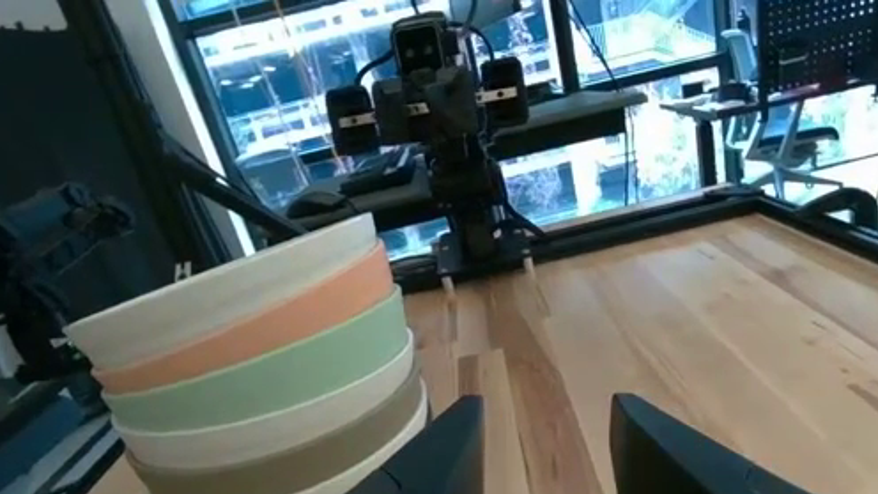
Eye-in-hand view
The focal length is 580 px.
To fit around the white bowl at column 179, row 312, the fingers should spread 2.1cm.
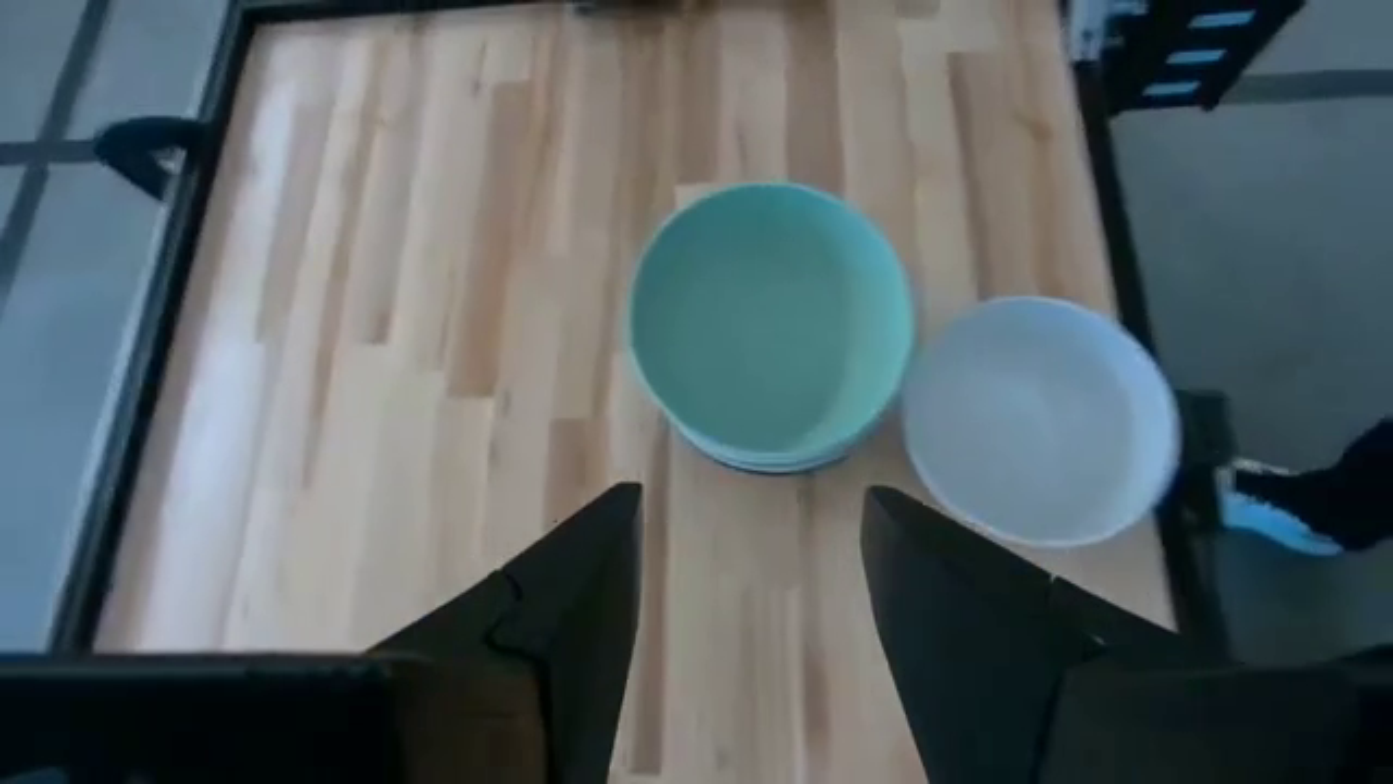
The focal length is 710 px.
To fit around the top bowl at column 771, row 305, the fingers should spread 14.2cm.
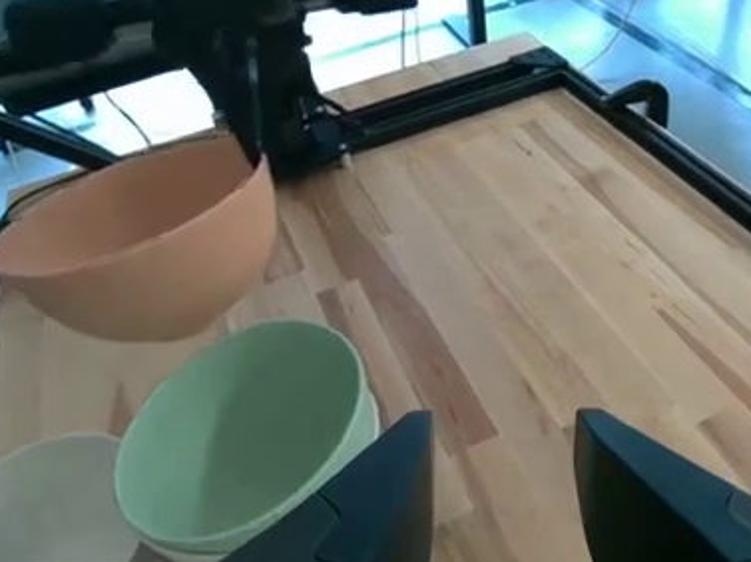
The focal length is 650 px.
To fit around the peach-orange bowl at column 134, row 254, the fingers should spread 12.8cm.
